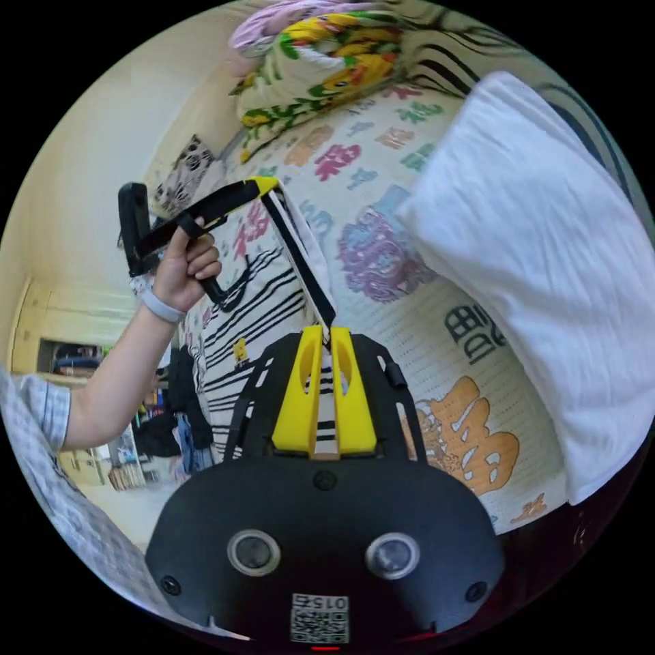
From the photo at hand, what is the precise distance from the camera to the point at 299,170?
40.5 cm

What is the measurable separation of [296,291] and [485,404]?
0.345 meters

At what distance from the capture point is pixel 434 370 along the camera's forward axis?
0.714ft

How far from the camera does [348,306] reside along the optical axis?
28.7cm

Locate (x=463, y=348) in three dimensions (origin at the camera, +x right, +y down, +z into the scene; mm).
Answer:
(159, 17, 200)

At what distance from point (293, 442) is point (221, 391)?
565mm

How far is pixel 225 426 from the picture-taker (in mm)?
493

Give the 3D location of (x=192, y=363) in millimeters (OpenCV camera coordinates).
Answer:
(-585, 120, 693)

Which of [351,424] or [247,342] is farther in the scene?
[247,342]

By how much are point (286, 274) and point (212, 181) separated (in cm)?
113.8

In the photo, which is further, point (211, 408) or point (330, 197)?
point (211, 408)

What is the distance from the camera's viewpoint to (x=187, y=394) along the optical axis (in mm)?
636

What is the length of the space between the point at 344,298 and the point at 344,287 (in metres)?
0.017

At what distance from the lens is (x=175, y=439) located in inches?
21.86

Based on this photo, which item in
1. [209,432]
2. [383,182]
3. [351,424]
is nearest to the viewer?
[351,424]

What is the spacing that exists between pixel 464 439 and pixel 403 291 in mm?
207

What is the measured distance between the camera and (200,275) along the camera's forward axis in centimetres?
22.1

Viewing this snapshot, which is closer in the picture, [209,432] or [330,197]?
[330,197]

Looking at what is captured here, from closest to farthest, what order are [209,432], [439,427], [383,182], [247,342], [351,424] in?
[351,424], [439,427], [383,182], [247,342], [209,432]

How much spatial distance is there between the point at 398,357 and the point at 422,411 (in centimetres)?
7.8

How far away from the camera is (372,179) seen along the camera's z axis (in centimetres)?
28.2

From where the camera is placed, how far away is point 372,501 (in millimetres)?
40

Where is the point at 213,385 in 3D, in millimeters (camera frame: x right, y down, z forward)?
(-382, 163, 553)
